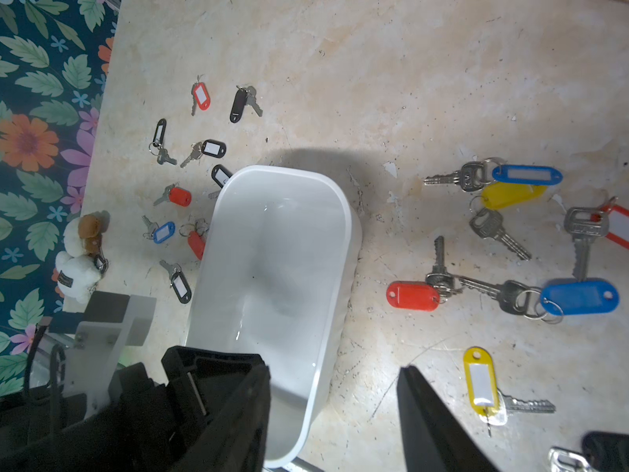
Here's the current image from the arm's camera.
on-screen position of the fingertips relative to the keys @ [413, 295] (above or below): Below
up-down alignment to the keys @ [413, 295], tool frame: Down: 7.3 centimetres
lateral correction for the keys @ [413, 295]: Right: 8.4 centimetres
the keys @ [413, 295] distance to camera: 24.9 centimetres
